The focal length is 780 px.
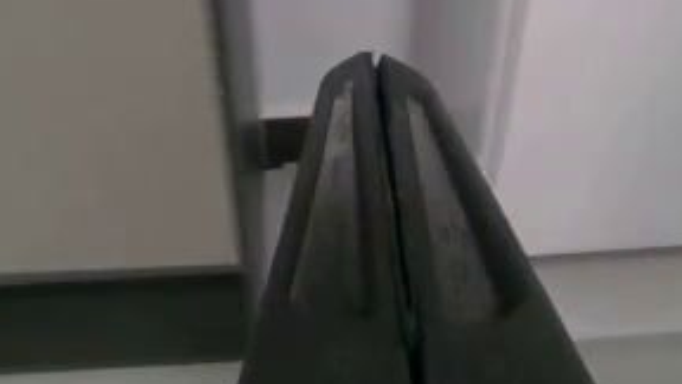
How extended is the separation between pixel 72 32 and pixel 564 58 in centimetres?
31.7

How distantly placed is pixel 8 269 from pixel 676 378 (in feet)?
1.902

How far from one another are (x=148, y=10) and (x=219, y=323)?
0.347 meters

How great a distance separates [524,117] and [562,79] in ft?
0.125

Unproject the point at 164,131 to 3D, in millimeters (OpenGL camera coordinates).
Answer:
(-120, 41, -524)

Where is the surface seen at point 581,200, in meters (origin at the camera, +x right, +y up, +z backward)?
(0.186, -0.005, -0.614)

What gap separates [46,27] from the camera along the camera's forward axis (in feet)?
1.512

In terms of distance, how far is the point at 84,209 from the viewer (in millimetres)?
569

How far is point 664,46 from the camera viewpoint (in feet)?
1.685

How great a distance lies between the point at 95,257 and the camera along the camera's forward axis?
0.604 m

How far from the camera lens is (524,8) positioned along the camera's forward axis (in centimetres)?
48.4

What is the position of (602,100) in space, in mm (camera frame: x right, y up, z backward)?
(182, 64, -543)

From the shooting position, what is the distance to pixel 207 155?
21.36 inches

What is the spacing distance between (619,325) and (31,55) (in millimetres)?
555

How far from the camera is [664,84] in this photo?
537mm

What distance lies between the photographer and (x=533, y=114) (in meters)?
0.547

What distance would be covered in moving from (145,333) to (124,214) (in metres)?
0.177

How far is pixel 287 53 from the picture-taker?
0.810 meters
